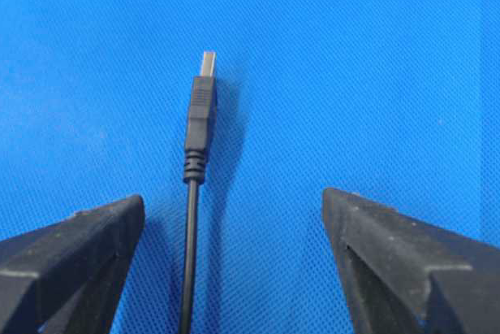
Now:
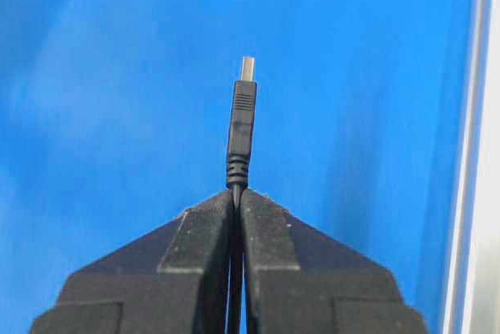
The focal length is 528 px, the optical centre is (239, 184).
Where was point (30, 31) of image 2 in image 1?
out of view
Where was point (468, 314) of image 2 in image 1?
out of view
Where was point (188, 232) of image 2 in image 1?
on the gripper
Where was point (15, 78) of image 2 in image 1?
out of view
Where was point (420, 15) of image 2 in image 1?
out of view
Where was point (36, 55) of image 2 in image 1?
out of view
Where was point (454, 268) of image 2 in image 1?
out of view
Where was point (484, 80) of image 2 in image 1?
out of view
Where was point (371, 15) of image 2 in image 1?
out of view
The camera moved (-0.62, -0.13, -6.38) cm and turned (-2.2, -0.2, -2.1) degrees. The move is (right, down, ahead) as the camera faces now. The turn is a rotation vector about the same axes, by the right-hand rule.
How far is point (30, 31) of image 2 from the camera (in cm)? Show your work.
In image 1: out of view, so can't triangulate
Depth: about 27.8 cm
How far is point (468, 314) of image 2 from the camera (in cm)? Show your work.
In image 1: out of view, so can't triangulate
Depth: about 17.9 cm
